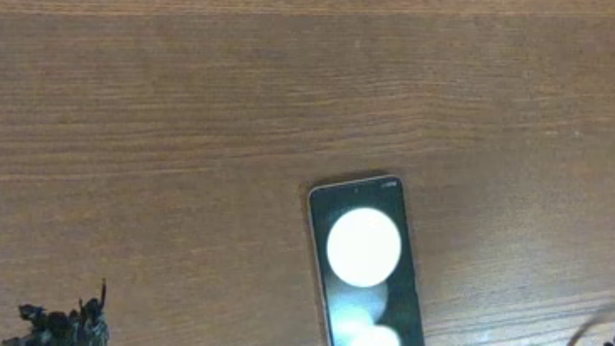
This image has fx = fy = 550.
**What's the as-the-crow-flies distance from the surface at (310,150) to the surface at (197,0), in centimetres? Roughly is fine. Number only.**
13

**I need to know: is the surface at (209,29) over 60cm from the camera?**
no

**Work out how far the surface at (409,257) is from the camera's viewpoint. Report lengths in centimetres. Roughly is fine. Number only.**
40

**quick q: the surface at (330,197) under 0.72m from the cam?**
yes

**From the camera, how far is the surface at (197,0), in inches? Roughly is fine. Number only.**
15

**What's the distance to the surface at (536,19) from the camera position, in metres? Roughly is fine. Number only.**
0.44

